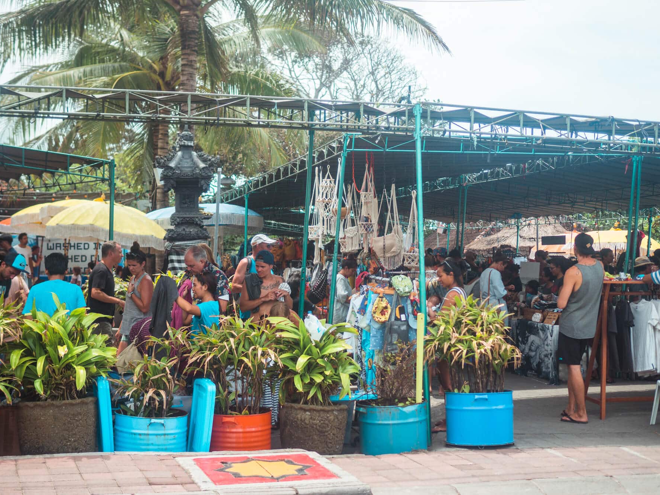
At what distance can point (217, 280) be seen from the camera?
6319 mm

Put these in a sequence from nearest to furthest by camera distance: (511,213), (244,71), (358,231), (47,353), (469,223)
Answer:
(47,353) < (358,231) < (244,71) < (511,213) < (469,223)

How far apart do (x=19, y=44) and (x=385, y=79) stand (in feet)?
63.1

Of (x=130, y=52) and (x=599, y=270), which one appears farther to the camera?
(x=130, y=52)

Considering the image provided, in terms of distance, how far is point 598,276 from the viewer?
265 inches

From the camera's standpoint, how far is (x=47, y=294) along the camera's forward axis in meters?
5.91

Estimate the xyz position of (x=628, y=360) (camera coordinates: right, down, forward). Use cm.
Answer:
(356, 135, 804)

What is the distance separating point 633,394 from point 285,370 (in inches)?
210

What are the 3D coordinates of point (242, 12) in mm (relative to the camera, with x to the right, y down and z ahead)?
(-1860, -4988, 14188)

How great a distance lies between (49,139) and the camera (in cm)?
2154

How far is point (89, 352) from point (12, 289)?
430cm

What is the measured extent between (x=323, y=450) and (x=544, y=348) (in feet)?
17.7

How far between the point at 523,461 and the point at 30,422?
3813 millimetres

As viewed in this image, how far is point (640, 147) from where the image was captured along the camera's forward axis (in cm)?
945

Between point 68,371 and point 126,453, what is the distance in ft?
2.43

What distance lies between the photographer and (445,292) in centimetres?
876

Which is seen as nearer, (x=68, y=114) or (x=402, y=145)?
(x=68, y=114)

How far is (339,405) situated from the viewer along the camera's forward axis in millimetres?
5459

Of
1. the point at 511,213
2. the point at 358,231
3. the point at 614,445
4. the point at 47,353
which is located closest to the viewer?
the point at 47,353

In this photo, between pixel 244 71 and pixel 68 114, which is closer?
pixel 68 114

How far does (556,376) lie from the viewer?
9386mm

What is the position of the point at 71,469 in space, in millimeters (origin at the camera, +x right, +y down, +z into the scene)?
(-1740, 1497, 4485)

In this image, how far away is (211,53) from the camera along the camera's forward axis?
1536cm
